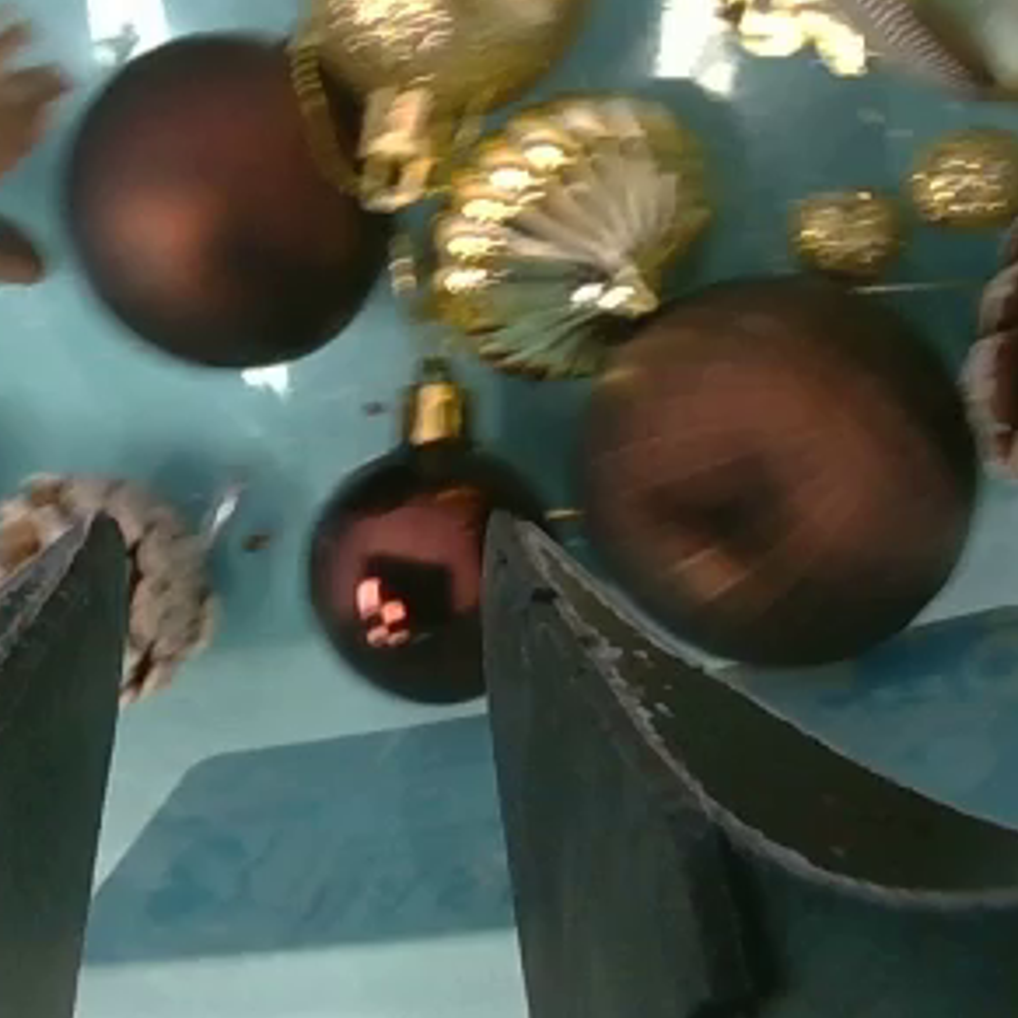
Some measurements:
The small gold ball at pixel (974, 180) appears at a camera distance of 0.17 m.
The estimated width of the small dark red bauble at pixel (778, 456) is 0.04 m.
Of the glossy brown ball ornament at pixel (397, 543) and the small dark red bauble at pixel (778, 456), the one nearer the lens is the small dark red bauble.
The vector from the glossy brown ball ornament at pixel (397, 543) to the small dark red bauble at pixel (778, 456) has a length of 0.06 m.
